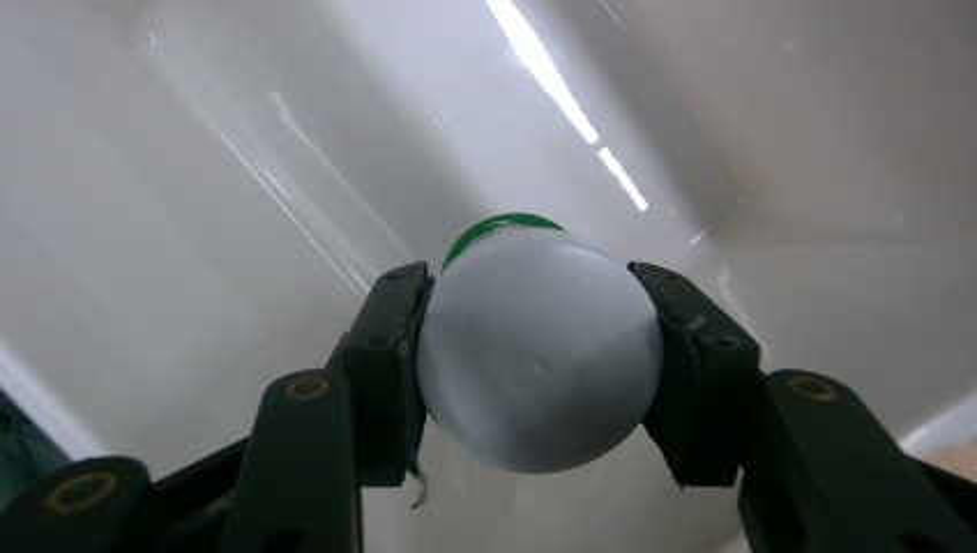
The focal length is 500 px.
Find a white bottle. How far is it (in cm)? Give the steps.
Location: (540, 342)
Endpoints: (432, 298), (648, 406)
Apparent size = sqrt((648 - 432)^2 + (406 - 298)^2) = 241 px
Actual size: about 4.1 cm
Distance from the camera = focal length * actual size / apparent size = 500 * 4.1 / 241 = 8.5 cm
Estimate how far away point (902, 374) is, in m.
0.094
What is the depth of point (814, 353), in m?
0.117
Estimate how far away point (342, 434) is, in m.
0.062
